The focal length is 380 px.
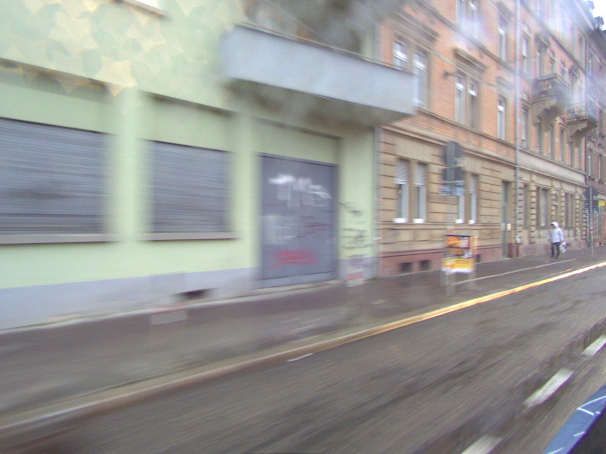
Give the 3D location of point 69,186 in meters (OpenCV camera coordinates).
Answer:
(-3.57, -0.60, 5.60)

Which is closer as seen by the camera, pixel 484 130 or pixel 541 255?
pixel 484 130

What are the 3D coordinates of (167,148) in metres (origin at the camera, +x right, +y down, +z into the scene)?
(-2.44, -1.36, 6.64)

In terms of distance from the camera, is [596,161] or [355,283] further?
[596,161]

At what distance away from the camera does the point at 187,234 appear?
6.59 meters

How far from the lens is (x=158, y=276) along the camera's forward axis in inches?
250

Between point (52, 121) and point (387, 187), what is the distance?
8.15 meters

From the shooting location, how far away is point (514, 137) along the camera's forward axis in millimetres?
17351

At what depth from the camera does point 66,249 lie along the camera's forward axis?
5.38 metres

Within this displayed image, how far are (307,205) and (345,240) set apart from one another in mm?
1439

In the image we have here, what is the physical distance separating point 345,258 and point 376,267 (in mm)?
1274

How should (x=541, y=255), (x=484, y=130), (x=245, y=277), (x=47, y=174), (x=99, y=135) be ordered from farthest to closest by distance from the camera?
(x=541, y=255) > (x=484, y=130) > (x=245, y=277) > (x=99, y=135) > (x=47, y=174)

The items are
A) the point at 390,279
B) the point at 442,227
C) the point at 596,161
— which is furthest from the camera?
the point at 596,161

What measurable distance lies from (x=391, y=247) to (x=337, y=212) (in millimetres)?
2270

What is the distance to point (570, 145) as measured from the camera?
23206 mm

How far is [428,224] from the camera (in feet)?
40.5

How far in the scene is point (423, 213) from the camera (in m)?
12.5

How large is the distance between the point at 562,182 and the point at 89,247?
2489 centimetres

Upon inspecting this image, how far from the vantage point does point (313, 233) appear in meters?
9.07

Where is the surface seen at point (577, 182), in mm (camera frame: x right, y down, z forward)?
(16963, -2683, 23972)

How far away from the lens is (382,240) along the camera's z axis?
34.9 feet

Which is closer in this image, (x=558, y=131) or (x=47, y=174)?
(x=47, y=174)

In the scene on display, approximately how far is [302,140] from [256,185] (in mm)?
1798
